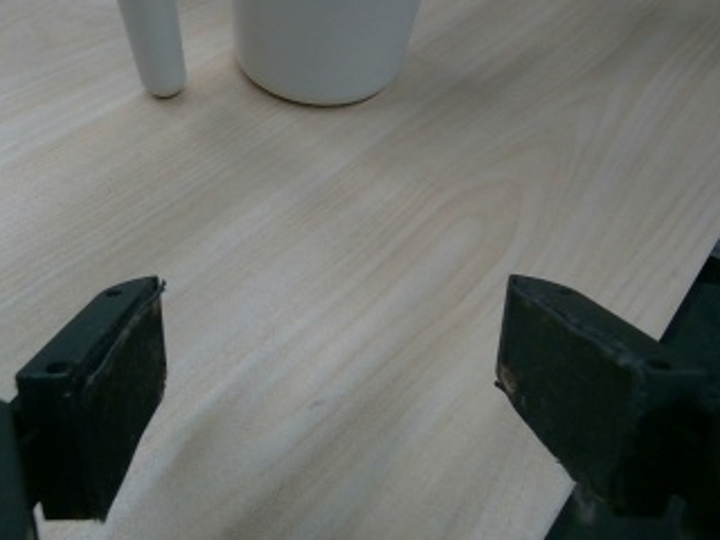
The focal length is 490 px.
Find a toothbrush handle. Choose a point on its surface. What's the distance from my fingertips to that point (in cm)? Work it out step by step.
Where the fingertips would meet: pixel (336, 302), depth ~ 11.4 cm
Toothbrush handle: pixel (156, 28), depth ~ 16.3 cm
Forward = object depth - fingertip depth = 16.3 - 11.4 = 4.9 cm
Right of the fingertips ~ -5.6 cm
Down from the fingertips ~ -8.9 cm
Total distance = sqrt(forward**2 + right**2 + down**2) = sqrt(4.9**2 + (-5.6)**2 + (-8.9)**2) = 11.6 cm
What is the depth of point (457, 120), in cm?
19.3
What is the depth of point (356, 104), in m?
0.195
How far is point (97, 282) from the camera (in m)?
0.142
